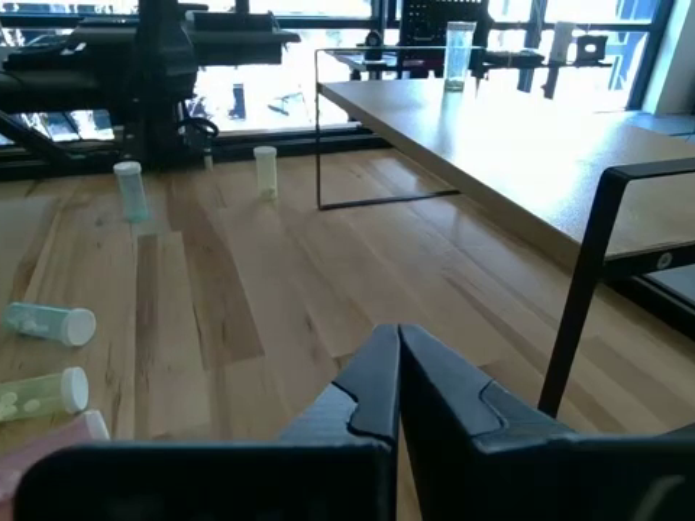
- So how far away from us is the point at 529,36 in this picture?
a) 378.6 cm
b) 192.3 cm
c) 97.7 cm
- a) 378.6 cm
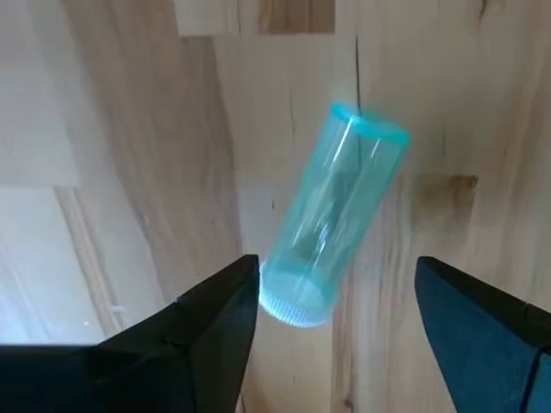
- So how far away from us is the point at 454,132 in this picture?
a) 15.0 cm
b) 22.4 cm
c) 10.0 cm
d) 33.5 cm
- c) 10.0 cm
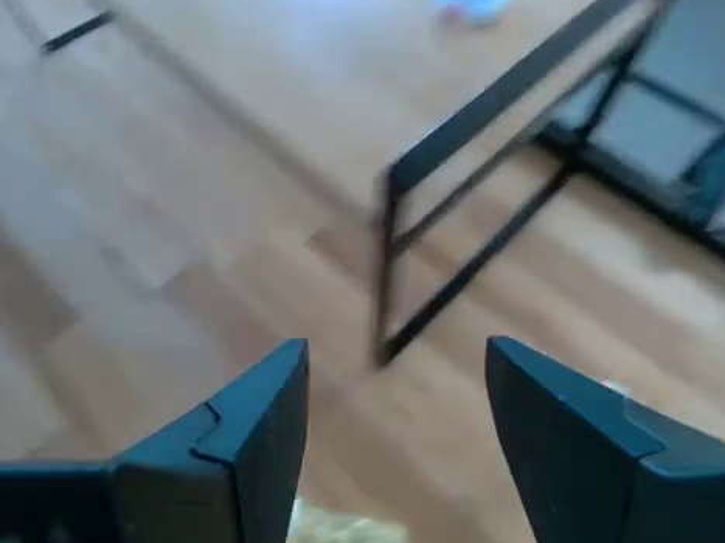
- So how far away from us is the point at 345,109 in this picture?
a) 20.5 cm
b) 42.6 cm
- a) 20.5 cm
